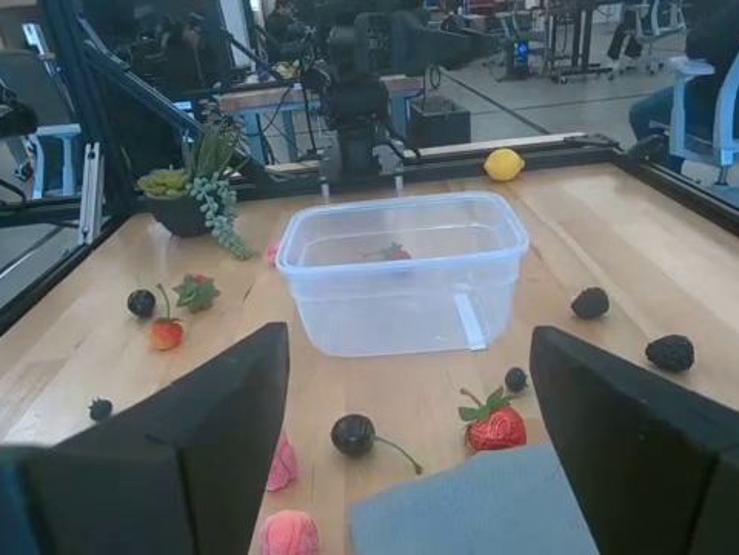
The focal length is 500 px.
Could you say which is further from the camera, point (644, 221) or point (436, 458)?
point (644, 221)

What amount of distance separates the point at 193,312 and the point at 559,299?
1.058 ft

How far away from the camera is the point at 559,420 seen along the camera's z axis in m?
0.092

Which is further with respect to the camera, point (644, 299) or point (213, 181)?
point (213, 181)

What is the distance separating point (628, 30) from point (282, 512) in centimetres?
447.0

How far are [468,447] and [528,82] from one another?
375.2 cm

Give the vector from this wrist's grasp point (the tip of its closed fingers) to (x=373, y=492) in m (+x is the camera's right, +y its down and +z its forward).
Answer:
(-0.008, 0.094, 0.150)

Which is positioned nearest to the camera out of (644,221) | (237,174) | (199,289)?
(199,289)

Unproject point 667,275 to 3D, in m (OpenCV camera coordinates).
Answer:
(0.257, -0.002, 0.428)

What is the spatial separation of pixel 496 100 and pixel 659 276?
3.222 metres

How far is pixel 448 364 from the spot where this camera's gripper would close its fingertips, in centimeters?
24.8

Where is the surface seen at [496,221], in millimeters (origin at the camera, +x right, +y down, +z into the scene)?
(96, -42, 377)

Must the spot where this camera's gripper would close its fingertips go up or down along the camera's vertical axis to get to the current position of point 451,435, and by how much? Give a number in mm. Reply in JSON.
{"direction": "down", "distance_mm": 73}

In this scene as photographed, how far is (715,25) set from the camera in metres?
0.639

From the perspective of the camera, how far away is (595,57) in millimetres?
3790

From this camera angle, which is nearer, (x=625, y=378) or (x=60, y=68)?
(x=625, y=378)

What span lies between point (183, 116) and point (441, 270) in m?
0.495

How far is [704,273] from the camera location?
42.4 cm

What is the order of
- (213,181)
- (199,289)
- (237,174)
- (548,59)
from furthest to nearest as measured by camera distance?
(548,59) > (237,174) > (213,181) > (199,289)

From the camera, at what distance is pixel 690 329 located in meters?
0.356

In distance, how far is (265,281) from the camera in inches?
19.71

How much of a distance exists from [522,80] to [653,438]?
3947 millimetres

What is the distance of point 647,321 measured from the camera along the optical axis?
14.60 inches

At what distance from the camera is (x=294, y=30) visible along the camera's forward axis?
0.616 meters

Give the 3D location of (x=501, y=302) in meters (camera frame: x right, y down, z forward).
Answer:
(0.089, 0.017, 0.338)

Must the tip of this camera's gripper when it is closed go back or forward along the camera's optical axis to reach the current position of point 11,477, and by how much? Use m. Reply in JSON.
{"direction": "back", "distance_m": 0.074}

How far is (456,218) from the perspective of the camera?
40.6 centimetres
